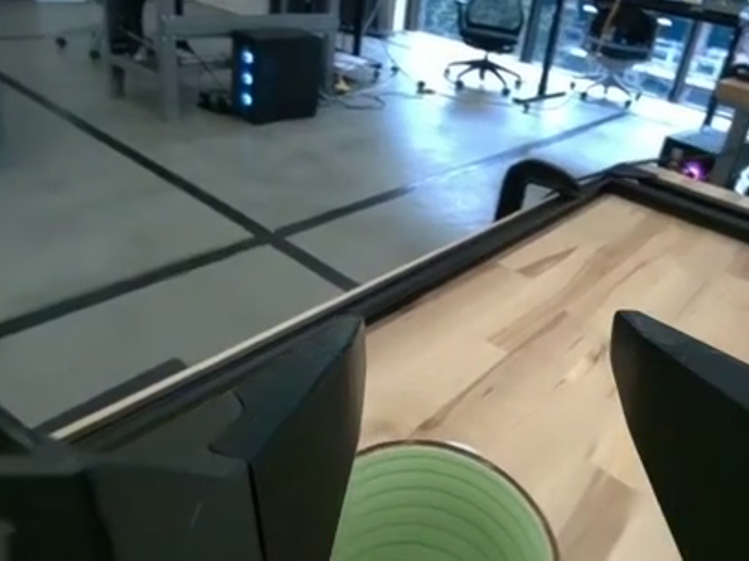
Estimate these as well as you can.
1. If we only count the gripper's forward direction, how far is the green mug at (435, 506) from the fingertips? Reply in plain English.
Looks like 79 millimetres.
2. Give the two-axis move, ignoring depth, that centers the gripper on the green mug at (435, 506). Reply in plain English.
Just 9 millimetres left and 117 millimetres down.
